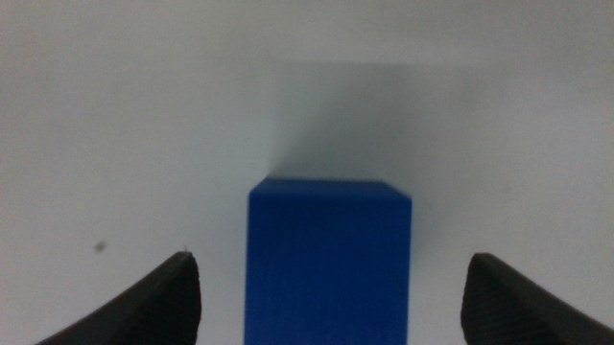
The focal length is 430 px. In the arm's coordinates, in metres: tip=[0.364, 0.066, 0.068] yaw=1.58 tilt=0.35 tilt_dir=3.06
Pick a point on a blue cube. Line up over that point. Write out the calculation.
Blue cube: at (329, 259)
Where the gripper would land: (325, 286)
Offset right in the picture: about 0.001 m
Offset up in the picture: about 0.007 m
Picture right, in the arm's axes = (cos(yaw), sin(yaw)) = (cos(1.58), sin(1.58)) = (-0.009, 1.000)
Picture up, in the arm's axes = (-sin(yaw), cos(yaw)) = (-1.000, -0.009)
Move = offset right * picture right + offset up * picture up = 0.001 * (-0.009, 1.000) + 0.007 * (-1.000, -0.009) = (-0.007, 0.001) m
Target = tip + move = (0.364, 0.066) + (-0.007, 0.001) = (0.357, 0.067) m
Length of the move = sqrt((-0.007)^2 + 0.001^2) = 0.007 m
Lined up before moving (within 0.02 m)? 0.007 < 0.02, so yes
